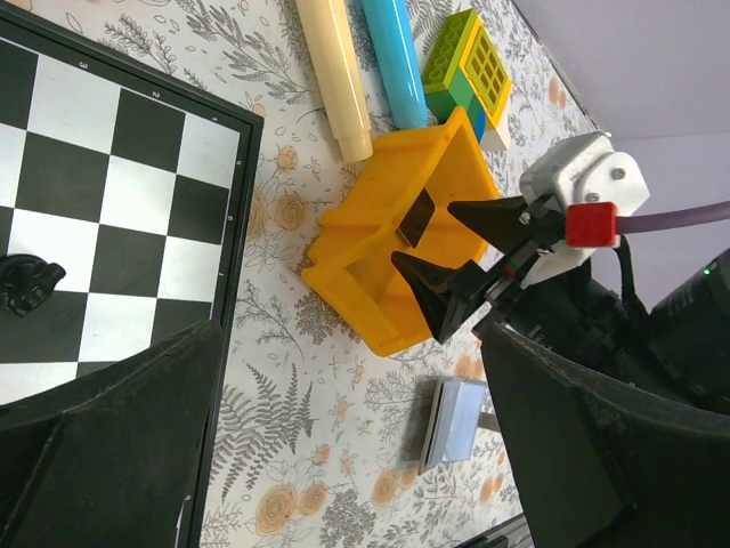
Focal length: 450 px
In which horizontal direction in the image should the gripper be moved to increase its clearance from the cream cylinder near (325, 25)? right
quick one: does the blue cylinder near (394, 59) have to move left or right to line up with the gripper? left
